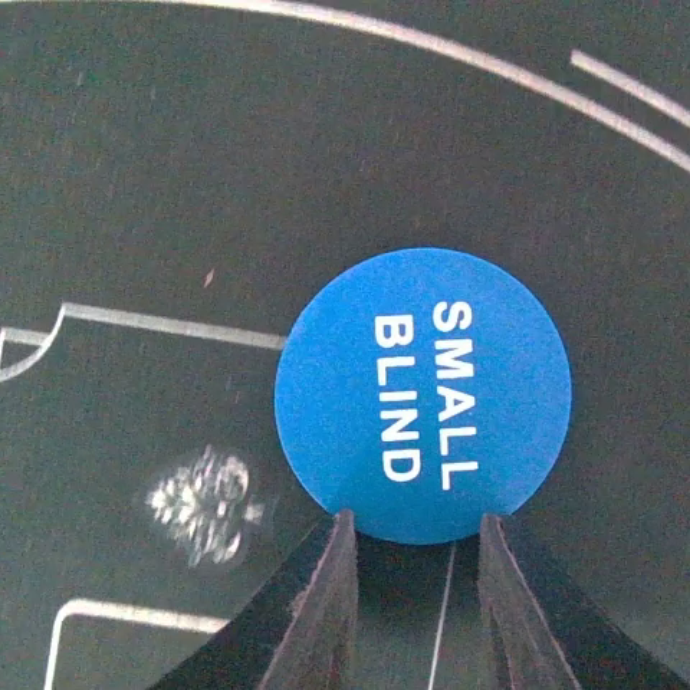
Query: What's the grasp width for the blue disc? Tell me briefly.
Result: About 47 millimeters across.
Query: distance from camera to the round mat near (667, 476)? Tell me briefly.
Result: 97 millimeters or so.
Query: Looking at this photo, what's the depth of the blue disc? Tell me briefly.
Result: The camera is 88 millimeters from the blue disc.
